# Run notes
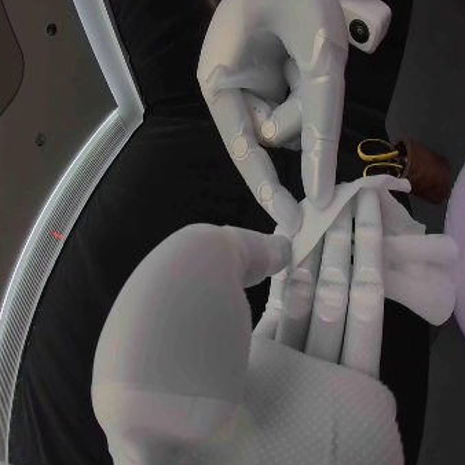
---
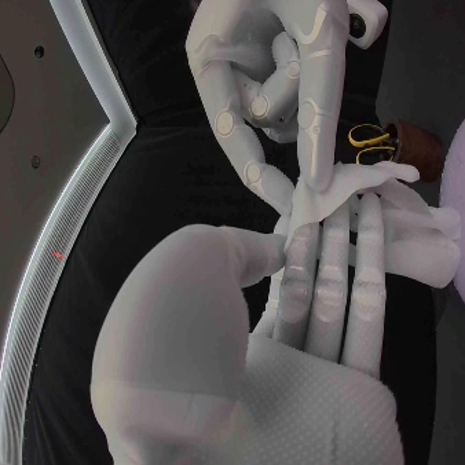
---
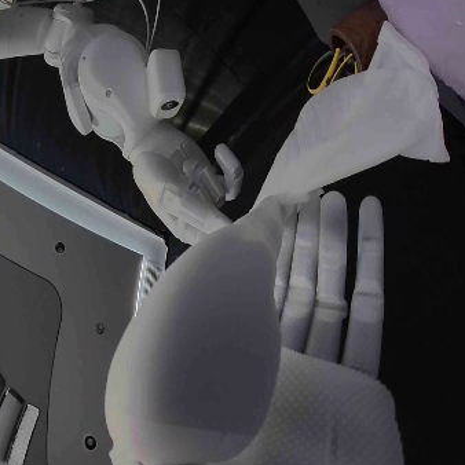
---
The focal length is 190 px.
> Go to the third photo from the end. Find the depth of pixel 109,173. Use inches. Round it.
~43 in.
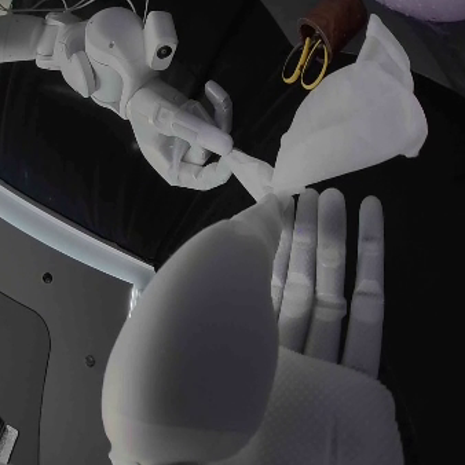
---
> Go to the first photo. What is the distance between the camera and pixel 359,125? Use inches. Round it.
~28 in.
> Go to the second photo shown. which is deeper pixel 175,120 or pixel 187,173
Pixel 175,120.
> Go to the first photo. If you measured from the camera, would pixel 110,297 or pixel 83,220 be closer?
Pixel 110,297.
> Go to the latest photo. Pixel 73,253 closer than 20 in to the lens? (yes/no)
No.
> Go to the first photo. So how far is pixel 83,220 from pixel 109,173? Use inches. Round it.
~12 in.
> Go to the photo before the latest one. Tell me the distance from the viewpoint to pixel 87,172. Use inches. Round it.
~44 in.
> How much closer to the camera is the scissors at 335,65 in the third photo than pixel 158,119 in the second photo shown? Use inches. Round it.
39 in.
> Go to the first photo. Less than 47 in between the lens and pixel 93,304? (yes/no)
Yes.
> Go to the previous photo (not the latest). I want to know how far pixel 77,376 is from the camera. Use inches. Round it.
~31 in.
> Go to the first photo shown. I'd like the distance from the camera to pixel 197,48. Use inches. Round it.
~35 in.
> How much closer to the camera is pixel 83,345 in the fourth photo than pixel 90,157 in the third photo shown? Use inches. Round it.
7 in.
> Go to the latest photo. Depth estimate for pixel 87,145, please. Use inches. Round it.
~36 in.
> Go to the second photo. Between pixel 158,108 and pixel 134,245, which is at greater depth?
Pixel 158,108.
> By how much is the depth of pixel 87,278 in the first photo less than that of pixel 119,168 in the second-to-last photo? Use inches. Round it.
16 in.
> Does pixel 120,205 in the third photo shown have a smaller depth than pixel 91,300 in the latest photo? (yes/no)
No.
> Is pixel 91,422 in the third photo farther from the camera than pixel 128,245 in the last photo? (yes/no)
No.
